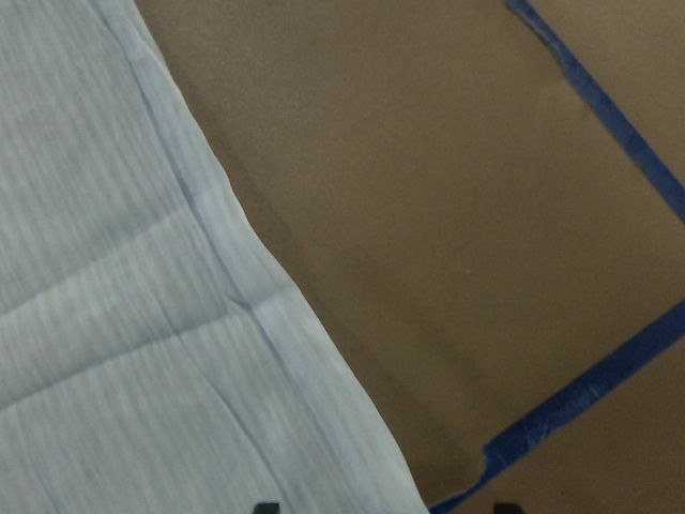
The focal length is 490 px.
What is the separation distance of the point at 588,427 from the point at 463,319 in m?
0.06

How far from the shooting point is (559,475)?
0.17m

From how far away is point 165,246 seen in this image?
0.585ft

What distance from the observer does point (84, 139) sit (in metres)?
0.19

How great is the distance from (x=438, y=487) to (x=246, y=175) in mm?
130

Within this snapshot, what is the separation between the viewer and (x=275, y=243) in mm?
184

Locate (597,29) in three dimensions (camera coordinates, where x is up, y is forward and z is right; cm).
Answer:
(9.8, 21.3, 11.0)

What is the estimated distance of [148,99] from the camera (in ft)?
0.64

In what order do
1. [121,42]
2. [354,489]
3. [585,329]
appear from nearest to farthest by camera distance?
[354,489]
[585,329]
[121,42]

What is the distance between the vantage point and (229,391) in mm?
166

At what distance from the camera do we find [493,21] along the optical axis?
0.695 feet

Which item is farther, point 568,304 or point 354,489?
point 568,304

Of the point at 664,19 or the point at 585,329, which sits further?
the point at 664,19

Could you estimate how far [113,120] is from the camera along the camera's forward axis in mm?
192

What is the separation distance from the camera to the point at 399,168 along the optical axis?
7.58 inches

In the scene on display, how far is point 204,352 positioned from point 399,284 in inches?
2.86

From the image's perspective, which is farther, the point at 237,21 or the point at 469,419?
the point at 237,21

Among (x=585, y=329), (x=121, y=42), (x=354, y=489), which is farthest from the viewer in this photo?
(x=121, y=42)

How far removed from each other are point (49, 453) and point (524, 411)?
158 mm

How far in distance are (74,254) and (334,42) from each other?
0.13 metres

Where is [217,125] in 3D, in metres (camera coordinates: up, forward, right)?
(0.051, 0.195, -0.050)

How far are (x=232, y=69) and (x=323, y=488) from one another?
0.529ft

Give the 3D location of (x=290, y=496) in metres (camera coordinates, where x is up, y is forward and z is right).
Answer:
(-0.077, 0.159, -0.017)
